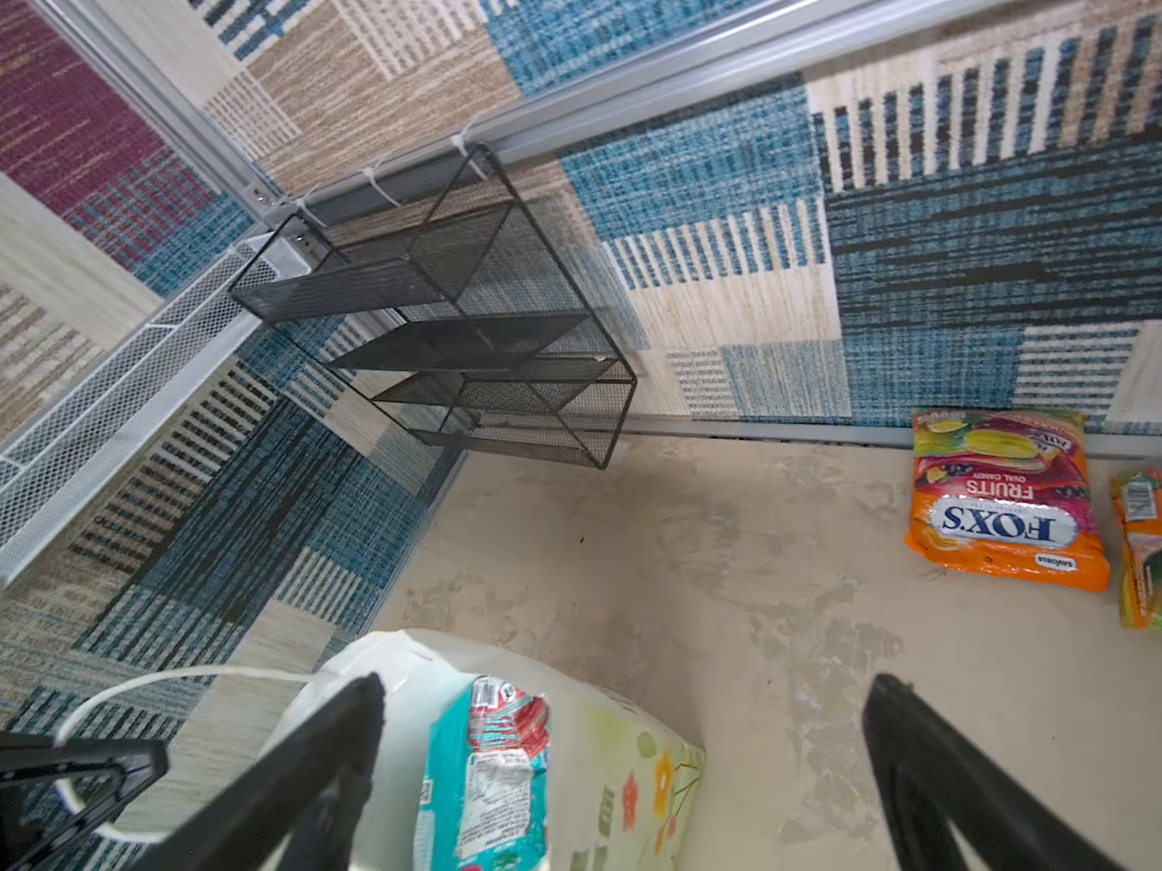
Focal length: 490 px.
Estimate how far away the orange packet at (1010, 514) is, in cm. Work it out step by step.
Actual size: about 14.6 cm
Edge pixels: (1007, 576), (1017, 411)
Apparent size = sqrt((1017 - 1007)^2 + (576 - 411)^2) = 165 px
Distance = focal length * actual size / apparent size = 490 * 14.6 / 165 = 43.4 cm
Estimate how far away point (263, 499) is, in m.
0.646
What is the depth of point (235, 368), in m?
0.616
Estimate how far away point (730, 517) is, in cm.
54.2
